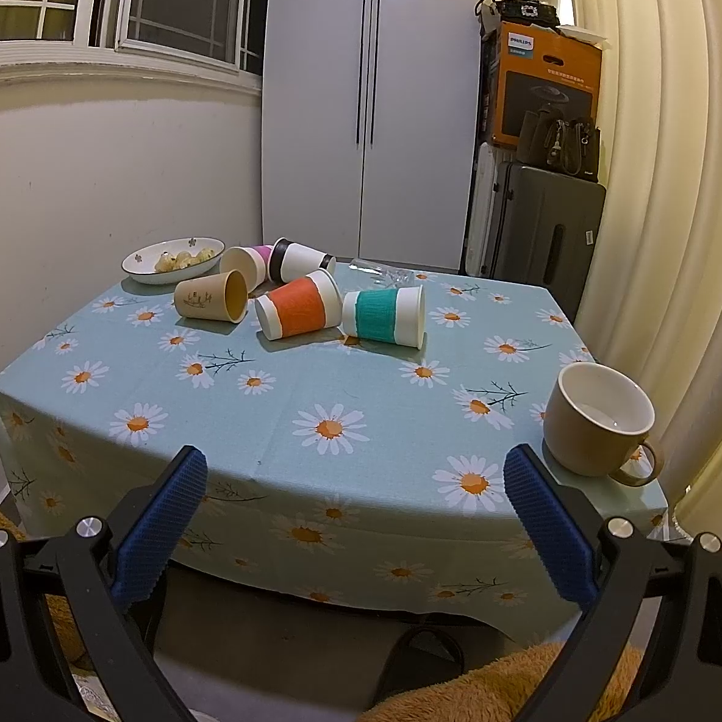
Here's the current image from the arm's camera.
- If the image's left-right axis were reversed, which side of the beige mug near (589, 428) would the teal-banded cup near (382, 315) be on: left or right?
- Right
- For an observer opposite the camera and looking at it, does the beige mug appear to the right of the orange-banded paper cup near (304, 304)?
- No
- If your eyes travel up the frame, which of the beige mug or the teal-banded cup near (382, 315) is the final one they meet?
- The teal-banded cup
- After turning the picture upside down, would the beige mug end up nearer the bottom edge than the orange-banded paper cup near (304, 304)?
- No
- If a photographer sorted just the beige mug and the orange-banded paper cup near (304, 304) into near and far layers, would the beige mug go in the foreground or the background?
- The foreground
